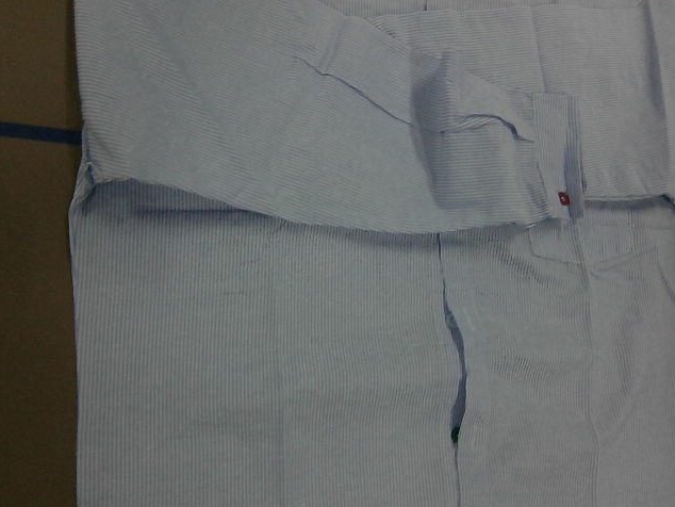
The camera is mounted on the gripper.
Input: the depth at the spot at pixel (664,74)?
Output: 448 mm.
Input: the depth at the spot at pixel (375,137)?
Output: 352 mm.
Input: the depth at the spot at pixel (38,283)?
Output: 281 mm.
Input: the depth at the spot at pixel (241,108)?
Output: 319 mm.
